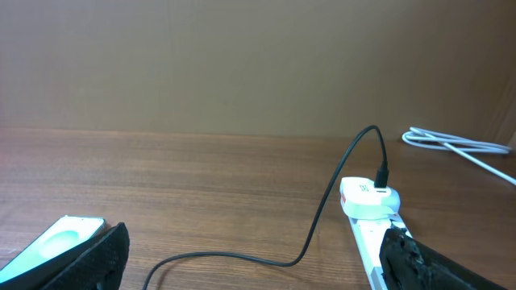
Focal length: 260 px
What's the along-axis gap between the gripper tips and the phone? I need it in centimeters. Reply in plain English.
19.1 centimeters in the pointing direction.

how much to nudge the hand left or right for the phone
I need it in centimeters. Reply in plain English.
Roughly 24.0 centimeters to the left.

